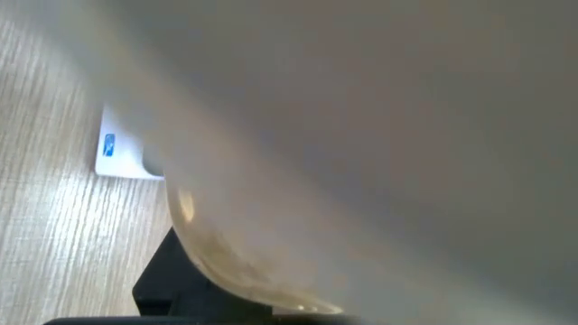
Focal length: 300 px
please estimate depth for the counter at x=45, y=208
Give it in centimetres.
21.5
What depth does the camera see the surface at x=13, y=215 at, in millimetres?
202
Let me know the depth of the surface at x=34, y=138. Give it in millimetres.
208
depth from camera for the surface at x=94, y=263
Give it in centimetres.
24.0
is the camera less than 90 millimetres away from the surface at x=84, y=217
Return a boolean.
false
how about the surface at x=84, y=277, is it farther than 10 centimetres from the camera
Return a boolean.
true
